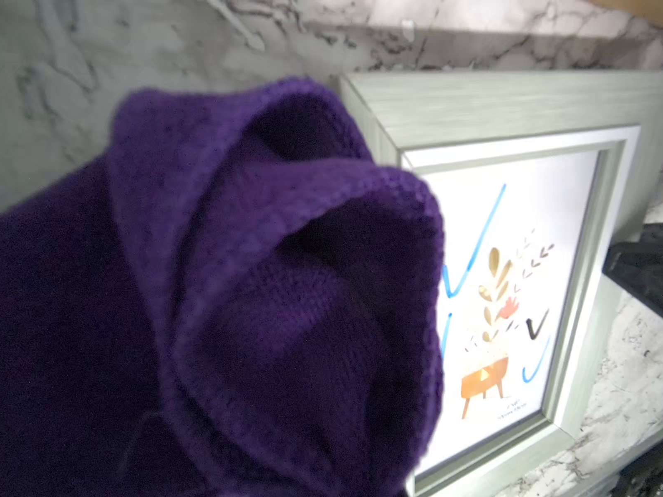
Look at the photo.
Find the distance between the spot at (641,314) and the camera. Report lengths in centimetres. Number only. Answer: 19.1
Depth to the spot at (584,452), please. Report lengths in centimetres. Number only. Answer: 23.9
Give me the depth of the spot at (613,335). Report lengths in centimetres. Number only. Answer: 18.6
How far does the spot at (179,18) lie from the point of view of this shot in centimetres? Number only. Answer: 6.6
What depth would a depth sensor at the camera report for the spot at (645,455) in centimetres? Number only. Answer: 30.0
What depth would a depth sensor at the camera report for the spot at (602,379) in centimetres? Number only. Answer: 20.4
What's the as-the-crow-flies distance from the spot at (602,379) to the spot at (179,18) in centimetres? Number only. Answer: 31.3
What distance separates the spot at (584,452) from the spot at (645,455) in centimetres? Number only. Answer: 15.3
